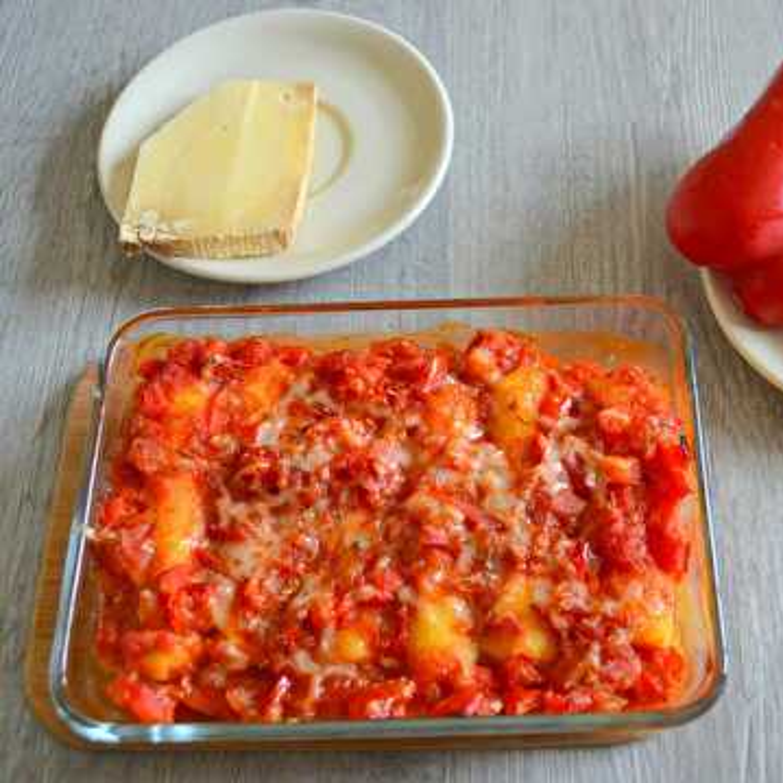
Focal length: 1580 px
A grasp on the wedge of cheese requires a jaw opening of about 7.4 cm.
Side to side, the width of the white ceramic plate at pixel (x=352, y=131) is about 15.4 cm.
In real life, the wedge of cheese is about 10.6 cm long.
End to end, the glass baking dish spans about 25.0 cm.
